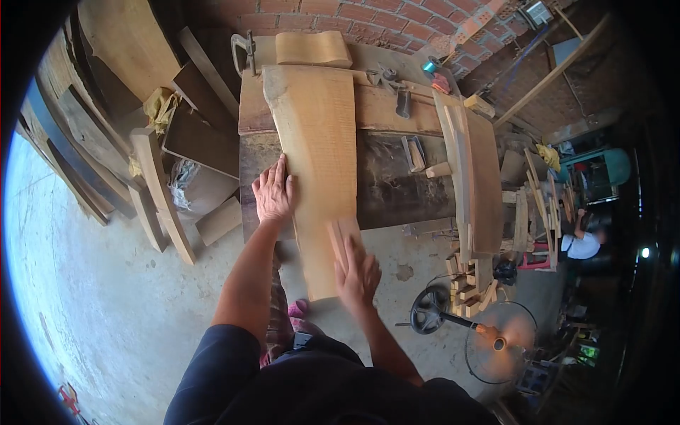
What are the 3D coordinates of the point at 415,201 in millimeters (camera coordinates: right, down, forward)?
(219, -34, 609)

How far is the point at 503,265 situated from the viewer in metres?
1.61

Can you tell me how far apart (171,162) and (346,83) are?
0.69m

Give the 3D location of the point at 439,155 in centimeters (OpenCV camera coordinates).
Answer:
(33.3, -19.4, 66.1)

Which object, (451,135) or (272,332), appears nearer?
(272,332)

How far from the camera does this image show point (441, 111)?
0.66 meters

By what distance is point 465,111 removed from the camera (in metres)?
0.60

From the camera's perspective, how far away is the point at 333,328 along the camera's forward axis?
121.2 centimetres

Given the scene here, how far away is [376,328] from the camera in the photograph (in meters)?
0.39

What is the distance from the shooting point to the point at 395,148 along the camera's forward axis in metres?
0.61

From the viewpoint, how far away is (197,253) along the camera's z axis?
101.3cm

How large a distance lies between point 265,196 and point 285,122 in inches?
7.20

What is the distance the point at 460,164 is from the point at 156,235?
131.9cm

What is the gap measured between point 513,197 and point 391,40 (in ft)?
4.42

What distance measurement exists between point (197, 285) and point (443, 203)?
1.28 meters

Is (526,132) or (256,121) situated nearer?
(256,121)

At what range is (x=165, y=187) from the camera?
0.61m

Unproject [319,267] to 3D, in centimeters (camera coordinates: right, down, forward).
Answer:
(-4.9, 12.5, 49.8)

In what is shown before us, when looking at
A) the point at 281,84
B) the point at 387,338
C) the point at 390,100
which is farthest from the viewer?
the point at 390,100

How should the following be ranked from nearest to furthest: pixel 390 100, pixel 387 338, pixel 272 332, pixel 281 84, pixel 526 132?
pixel 387 338 < pixel 281 84 < pixel 272 332 < pixel 390 100 < pixel 526 132

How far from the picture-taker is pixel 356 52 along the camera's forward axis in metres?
0.63

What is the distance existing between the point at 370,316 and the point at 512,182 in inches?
73.52

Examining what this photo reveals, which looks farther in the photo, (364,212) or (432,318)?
(432,318)
